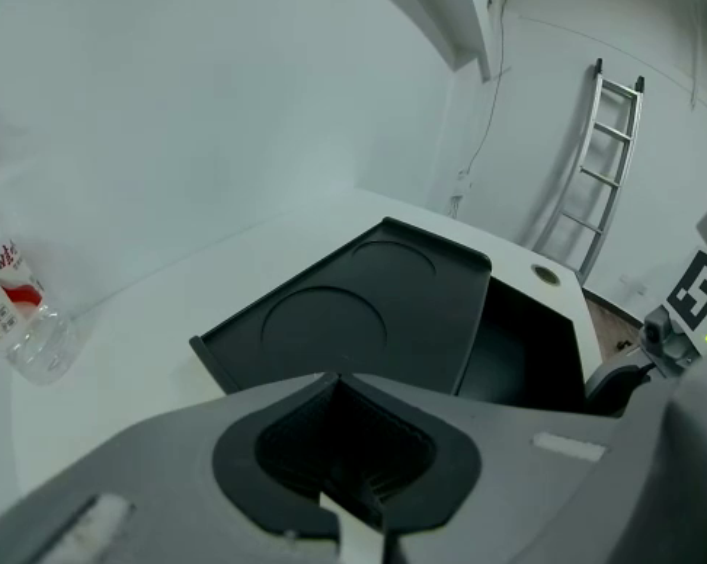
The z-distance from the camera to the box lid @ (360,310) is 15.5 centimetres.
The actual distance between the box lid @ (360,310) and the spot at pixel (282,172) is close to 32.5 centimetres.
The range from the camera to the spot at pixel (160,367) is 15.3 centimetres.
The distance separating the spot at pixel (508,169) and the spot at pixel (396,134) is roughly 138.0 centimetres.
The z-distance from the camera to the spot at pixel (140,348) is 15.9 centimetres.
